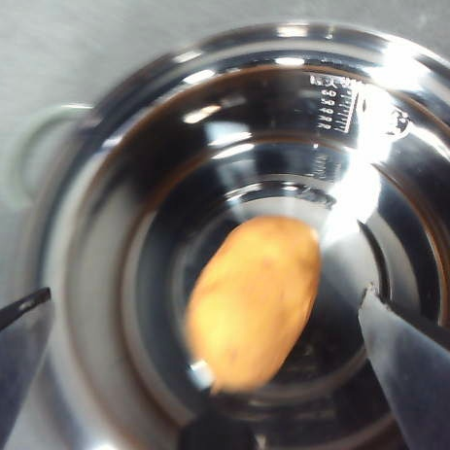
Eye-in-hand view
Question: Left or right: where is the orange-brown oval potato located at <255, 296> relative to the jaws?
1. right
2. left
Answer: 1

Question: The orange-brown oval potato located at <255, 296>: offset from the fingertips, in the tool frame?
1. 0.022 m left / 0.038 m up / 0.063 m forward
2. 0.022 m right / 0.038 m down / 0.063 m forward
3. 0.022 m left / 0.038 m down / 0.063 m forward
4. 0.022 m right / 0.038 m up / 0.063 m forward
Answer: 2

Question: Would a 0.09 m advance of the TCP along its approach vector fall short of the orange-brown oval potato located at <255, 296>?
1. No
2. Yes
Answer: 1

